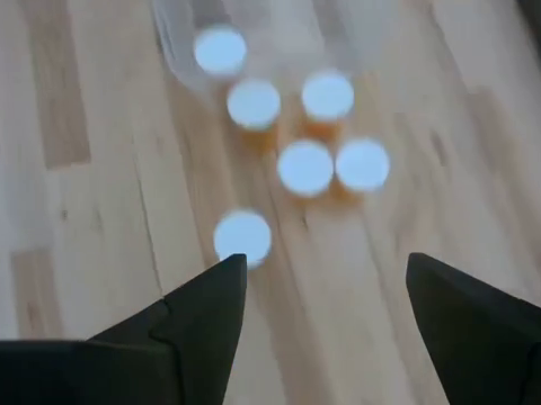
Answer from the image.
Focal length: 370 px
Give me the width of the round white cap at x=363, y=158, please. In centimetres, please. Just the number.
4.4

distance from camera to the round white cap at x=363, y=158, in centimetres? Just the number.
30.1

